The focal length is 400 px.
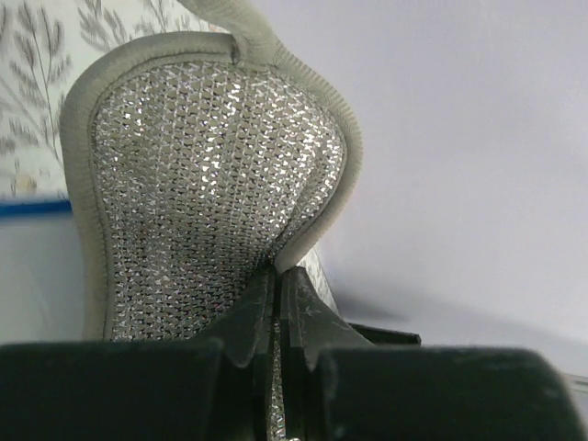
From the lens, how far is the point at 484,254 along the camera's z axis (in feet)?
2.05

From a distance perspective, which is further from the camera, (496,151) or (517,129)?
(496,151)

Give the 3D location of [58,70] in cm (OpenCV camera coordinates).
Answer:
(-13.9, -8.9, 22.9)

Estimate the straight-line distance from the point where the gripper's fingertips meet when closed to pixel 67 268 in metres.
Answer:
0.17

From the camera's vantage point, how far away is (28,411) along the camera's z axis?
0.03m

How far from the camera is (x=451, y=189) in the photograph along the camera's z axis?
0.52 m

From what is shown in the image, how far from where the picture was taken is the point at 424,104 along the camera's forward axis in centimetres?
42.6

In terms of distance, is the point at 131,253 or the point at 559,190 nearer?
the point at 131,253

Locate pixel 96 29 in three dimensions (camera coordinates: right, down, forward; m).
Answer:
(-0.128, -0.123, 0.252)

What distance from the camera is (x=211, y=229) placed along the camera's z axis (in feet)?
0.43

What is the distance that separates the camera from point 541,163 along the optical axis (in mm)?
449

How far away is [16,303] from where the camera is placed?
8.40 inches

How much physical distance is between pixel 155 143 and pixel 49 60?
159 mm

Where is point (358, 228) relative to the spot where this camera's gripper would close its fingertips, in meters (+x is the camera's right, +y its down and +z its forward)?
(0.111, -0.007, 0.507)

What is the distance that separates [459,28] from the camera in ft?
1.15

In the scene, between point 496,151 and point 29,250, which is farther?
point 496,151

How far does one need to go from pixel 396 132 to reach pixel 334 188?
0.36 metres

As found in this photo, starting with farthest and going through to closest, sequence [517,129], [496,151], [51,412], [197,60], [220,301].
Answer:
[496,151], [517,129], [220,301], [197,60], [51,412]

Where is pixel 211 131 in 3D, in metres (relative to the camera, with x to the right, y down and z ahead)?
(-0.025, -0.027, 0.120)

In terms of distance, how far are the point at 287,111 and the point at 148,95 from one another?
41 millimetres

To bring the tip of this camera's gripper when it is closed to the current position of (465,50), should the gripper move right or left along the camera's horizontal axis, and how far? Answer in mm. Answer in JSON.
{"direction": "right", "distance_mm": 163}

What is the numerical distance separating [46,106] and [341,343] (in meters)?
0.23

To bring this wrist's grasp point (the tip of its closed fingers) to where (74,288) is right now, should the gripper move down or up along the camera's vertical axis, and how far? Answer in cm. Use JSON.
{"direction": "down", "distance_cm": 2.3}

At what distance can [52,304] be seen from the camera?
0.23 meters

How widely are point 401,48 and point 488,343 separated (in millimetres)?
767

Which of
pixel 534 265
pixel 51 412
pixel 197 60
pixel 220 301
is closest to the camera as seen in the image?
pixel 51 412

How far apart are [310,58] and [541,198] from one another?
0.33 m
